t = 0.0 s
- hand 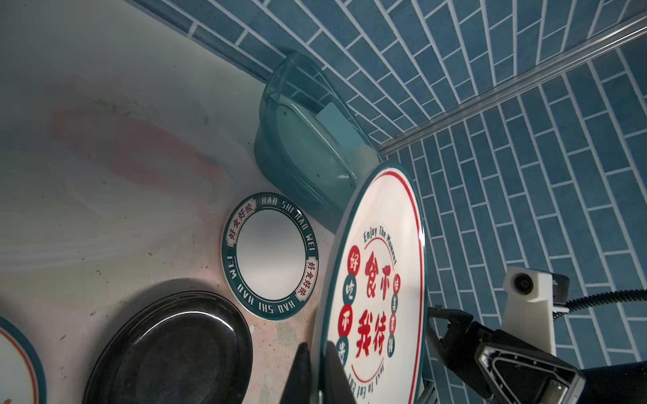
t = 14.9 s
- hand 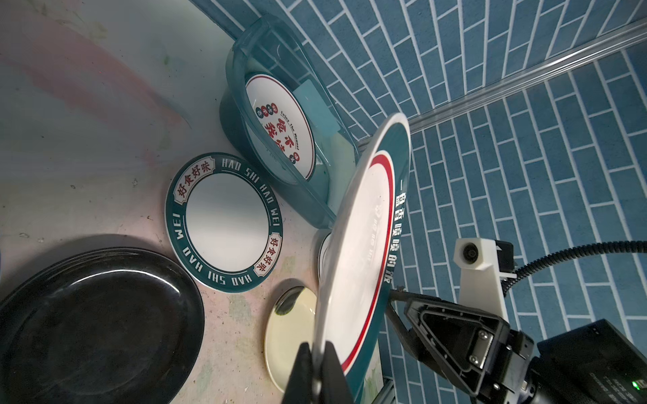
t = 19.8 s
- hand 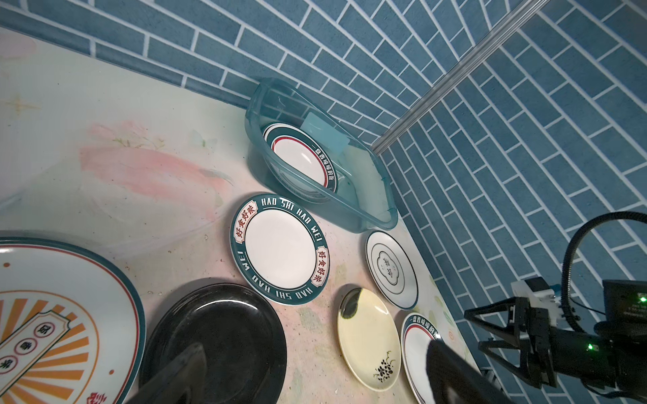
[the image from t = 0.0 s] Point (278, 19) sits 36 cm from the camera.
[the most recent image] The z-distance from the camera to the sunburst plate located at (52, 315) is 20 cm.
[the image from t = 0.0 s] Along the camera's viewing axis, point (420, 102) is 62 cm out.
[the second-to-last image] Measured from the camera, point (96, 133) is 22 cm away.
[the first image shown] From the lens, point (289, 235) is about 39 cm away.
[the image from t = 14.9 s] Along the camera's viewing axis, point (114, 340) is 20 cm out.
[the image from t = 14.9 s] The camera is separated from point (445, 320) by 19 cm.
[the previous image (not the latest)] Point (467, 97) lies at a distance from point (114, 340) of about 87 cm.
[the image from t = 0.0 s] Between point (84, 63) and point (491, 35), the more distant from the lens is point (491, 35).
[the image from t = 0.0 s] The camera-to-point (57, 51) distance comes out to 23 cm.
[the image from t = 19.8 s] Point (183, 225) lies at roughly 30 cm from the camera.
